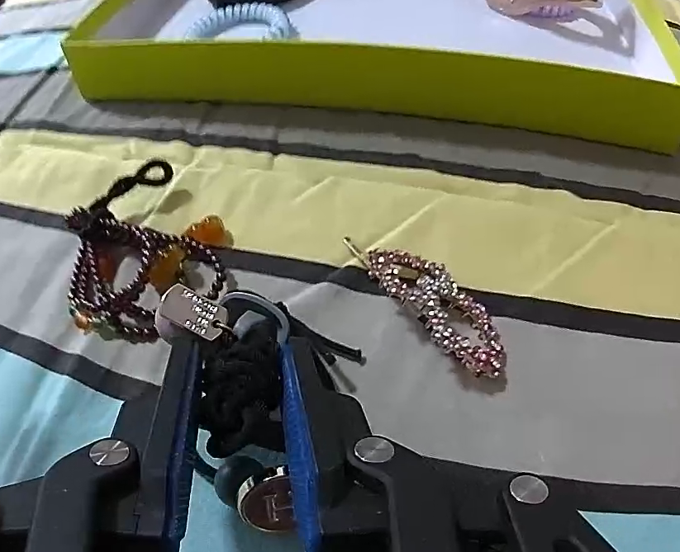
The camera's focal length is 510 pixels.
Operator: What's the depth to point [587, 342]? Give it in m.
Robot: 0.136 meters
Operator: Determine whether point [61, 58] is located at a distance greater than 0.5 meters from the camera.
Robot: no
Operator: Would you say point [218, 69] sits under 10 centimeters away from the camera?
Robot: no
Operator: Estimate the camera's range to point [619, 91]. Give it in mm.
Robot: 157 millimeters
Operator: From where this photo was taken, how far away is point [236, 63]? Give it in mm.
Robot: 183 millimeters
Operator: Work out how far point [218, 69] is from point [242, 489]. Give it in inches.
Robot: 6.1 inches
